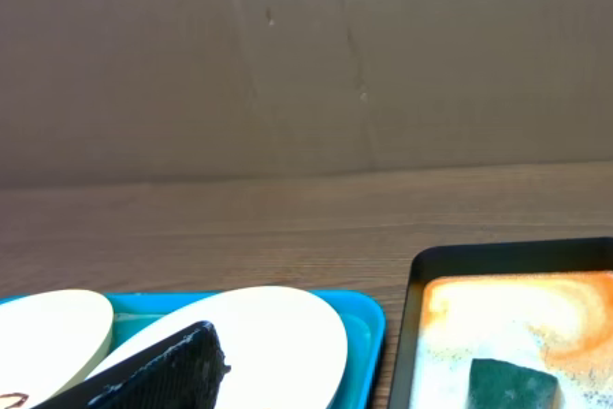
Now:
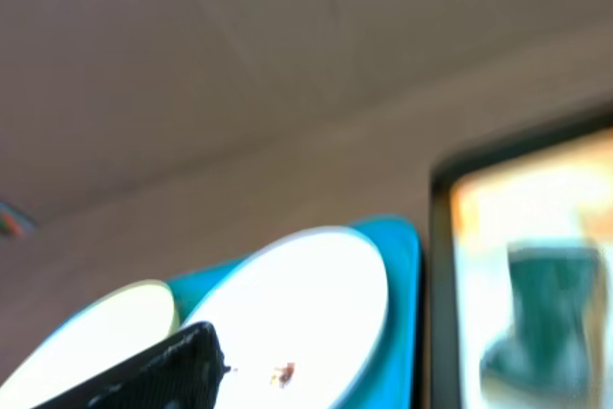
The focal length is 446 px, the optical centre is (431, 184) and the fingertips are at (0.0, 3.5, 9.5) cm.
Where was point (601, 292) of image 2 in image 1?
out of view
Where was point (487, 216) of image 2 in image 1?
[455, 318]
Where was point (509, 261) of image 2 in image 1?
[472, 368]
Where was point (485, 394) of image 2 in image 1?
out of view
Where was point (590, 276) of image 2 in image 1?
[545, 402]
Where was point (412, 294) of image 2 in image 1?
[369, 375]
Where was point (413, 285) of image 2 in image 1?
[372, 366]
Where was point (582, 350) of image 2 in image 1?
out of view
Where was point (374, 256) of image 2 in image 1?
[338, 326]
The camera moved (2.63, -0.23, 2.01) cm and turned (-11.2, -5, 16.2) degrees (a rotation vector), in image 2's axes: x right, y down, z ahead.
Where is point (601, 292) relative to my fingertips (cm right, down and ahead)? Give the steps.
Match in image 1: out of view, so can't triangulate
Depth ~ 24.3 cm
Right of the camera = (x - centre x) * depth / focal length = (601 - 431) * 24.3 / 446 = 9.3 cm
Down from the camera = (y - centre y) * depth / focal length = (292 - 184) * 24.3 / 446 = 5.9 cm
Offset = (right, down, depth) - fingertips = (9.3, 5.9, 24.3) - (0.0, 3.5, 9.5) = (9.3, 2.4, 14.8) cm
Would closing now pinch that exact spot? no
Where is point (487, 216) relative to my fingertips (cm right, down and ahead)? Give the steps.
Match in image 1: (455, 318)
Lens distortion: small
With the camera's turn undone = (455, 318) rotated by (11.2, 5, -16.2) degrees = (516, 212)
Shift in x = 516 - 487 = 29 px
Pixels from centre = 516 - 431 = 85 px
Depth = (focal length * move right - pixels from centre * move ahead) / shift = (446 * 2.63 - 85 * 2.01) / 29 = (1172.98 - 170.85) / 29 = 1002.13 / 29 = 34.6 cm
Right of the camera = (x - centre x) * depth / focal length = (487 - 431) * 34.6 / 446 = 4.3 cm
Down from the camera = (y - centre y) * depth / focal length = (216 - 184) * 34.6 / 446 = 2.5 cm
Offset = (right, down, depth) - fingertips = (4.3, 2.5, 34.6) - (0.0, 3.5, 9.5) = (4.3, -1.0, 25.1) cm
Would closing now pinch that exact spot? no
